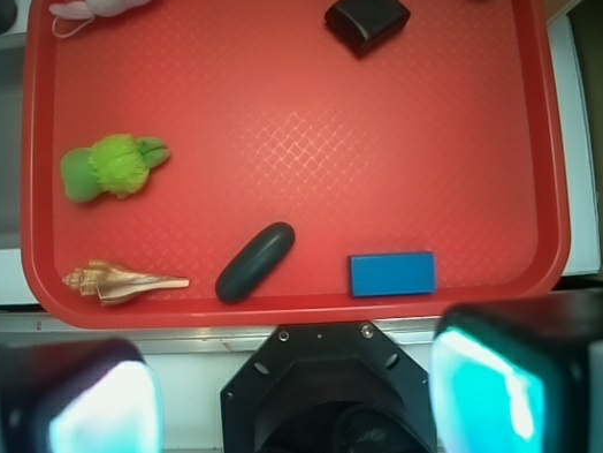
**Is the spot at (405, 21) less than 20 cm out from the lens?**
No.

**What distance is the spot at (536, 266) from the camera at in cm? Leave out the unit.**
28.3

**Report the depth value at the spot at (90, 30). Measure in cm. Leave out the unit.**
29.5

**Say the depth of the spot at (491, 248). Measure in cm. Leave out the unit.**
28.8

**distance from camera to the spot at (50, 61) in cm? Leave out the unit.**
28.9

